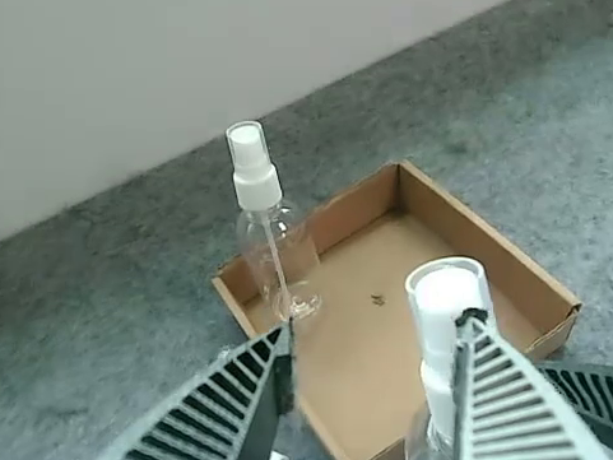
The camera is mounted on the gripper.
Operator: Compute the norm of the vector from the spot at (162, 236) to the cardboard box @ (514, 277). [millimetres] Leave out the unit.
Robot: 262
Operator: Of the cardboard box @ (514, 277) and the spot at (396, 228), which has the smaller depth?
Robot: cardboard box @ (514, 277)
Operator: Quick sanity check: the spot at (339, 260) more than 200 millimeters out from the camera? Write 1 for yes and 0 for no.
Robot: 1
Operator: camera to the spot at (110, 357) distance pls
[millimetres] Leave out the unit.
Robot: 388
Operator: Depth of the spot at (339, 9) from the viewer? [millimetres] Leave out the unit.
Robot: 498
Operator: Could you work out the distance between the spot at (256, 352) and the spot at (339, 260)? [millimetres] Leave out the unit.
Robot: 275
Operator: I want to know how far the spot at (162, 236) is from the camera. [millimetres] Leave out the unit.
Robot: 451
